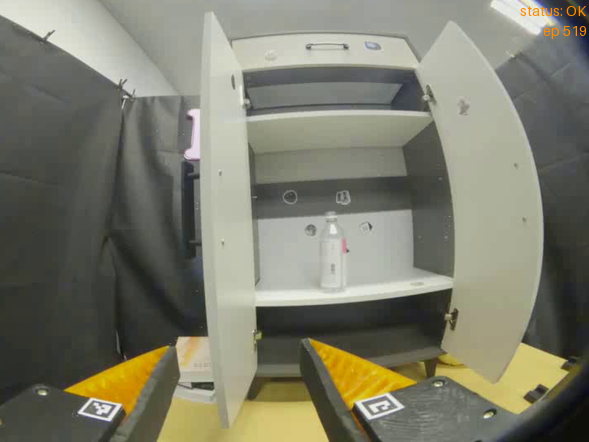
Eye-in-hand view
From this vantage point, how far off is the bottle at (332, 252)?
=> 61.8 centimeters
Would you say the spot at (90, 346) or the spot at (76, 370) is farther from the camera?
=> The spot at (90, 346)
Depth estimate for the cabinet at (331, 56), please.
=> 59.4 centimeters
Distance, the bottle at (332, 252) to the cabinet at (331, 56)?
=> 58.8 centimeters
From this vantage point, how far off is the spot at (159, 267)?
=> 99.8 centimeters
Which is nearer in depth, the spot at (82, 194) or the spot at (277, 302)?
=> The spot at (277, 302)
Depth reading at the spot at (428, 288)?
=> 54.4 centimeters
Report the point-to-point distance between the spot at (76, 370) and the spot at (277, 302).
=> 83.6 centimeters
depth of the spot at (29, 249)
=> 51.2 centimeters
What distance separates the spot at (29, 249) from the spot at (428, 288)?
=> 113.1 centimeters
